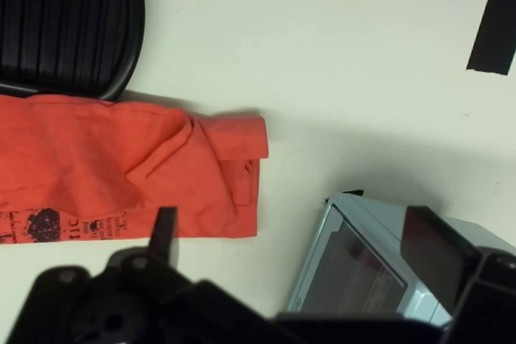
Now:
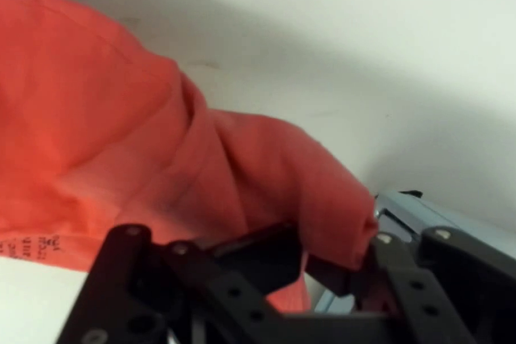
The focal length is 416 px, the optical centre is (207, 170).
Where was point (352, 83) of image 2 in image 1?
[309, 132]
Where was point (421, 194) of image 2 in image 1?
[361, 193]
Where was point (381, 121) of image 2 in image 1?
[330, 151]
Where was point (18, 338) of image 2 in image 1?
hidden
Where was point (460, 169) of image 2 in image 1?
[387, 173]
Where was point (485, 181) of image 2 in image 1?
[406, 178]
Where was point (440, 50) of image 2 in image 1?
[359, 108]
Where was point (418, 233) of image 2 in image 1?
[345, 215]
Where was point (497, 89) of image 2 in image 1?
[400, 124]
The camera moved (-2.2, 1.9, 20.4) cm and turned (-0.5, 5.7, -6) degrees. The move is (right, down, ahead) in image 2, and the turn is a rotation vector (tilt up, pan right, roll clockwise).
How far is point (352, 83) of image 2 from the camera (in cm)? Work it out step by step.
In image 1: (309, 132)
Lens distortion: small
Without the rotation = (309, 132) rotated by (0.5, -5.7, 6) degrees = (270, 138)
Parallax in x = 270 - 352 = -82 px
Pixels from centre = 270 - 207 = 63 px
Depth = (focal length × move right - pixels from centre × move ahead) / parallax = (416 × (-2.2) - 63 × 20.4) / (-82) = (-915.2 - 1285.2) / (-82) = -2200.4 / (-82) = 26.8 cm
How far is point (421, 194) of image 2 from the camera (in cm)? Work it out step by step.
In image 1: (361, 193)
Lens distortion: small
Without the rotation = (361, 193) rotated by (0.5, -5.7, 6) degrees = (313, 202)
Parallax in x = 313 - 421 = -108 px
Pixels from centre = 313 - 207 = 106 px
Depth = (focal length × move right - pixels from centre × move ahead) / parallax = (416 × (-2.2) - 106 × 20.4) / (-108) = (-915.2 - 2162.4) / (-108) = -3077.6 / (-108) = 28.5 cm
